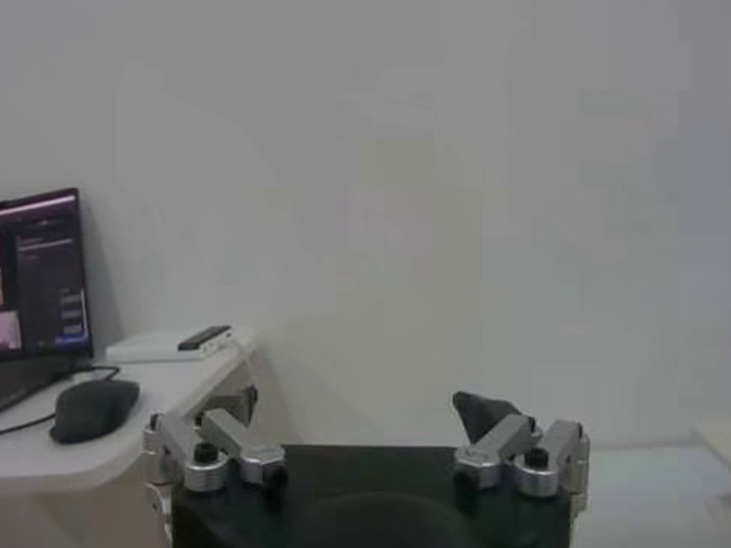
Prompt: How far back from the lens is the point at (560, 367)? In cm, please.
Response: 65.0 centimetres

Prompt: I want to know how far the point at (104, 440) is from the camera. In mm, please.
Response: 433 millimetres

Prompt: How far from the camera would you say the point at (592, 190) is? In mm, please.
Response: 613 millimetres

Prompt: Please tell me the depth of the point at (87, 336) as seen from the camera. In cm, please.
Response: 70.3 centimetres

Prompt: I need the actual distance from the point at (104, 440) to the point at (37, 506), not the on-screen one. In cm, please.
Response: 60.2 centimetres

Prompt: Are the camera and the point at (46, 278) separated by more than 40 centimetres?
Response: yes

